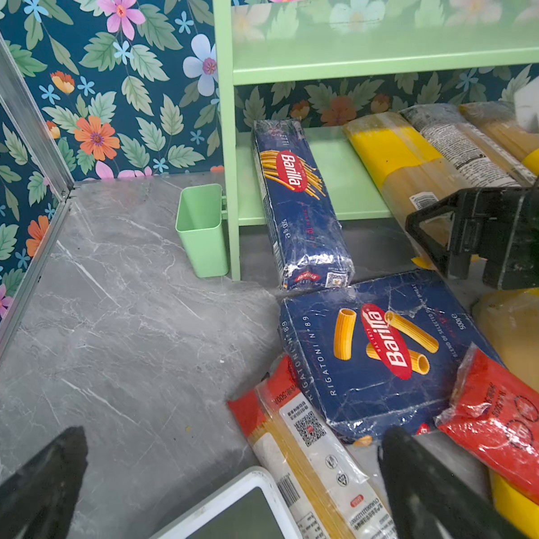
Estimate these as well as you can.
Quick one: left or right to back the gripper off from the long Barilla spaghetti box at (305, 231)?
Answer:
left
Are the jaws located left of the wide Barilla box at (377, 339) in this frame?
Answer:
Yes
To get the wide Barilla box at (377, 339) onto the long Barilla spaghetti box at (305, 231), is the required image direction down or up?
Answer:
up
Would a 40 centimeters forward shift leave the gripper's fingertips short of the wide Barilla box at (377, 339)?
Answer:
No
